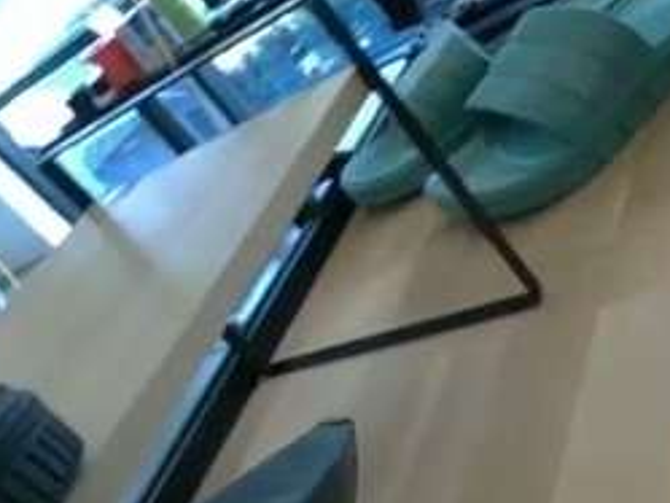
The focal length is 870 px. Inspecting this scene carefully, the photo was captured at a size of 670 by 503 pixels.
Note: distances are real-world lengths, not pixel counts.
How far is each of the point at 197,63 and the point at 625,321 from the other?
2.215 metres

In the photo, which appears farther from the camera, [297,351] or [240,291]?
[297,351]

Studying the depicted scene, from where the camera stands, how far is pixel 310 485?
0.085m

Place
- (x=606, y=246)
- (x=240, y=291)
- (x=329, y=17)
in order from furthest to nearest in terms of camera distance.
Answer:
(x=606, y=246) → (x=329, y=17) → (x=240, y=291)

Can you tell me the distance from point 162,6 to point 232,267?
8.145ft

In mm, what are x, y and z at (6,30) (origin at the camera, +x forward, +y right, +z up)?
(4150, -1432, 968)

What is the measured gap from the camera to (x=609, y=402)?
0.337 meters

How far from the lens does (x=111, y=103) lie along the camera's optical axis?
2782mm

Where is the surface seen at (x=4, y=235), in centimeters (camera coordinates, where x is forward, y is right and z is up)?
(451.3, -159.5, 6.7)

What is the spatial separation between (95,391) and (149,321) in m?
0.029

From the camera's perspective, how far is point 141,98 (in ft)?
8.727

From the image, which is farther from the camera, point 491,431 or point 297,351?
point 297,351

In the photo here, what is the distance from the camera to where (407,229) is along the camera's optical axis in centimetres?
58.3

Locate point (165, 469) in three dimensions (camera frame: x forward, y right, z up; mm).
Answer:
(500, -94, -124)

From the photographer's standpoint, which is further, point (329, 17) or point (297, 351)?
point (297, 351)

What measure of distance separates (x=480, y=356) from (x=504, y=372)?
2.4 cm

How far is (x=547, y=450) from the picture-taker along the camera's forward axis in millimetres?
340

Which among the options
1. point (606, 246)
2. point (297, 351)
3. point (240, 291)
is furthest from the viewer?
point (297, 351)

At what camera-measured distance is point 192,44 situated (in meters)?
2.566

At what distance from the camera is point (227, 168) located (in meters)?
0.373

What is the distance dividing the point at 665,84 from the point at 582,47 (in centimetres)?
5.5

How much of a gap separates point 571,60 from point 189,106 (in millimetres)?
3024

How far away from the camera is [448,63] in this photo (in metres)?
0.583
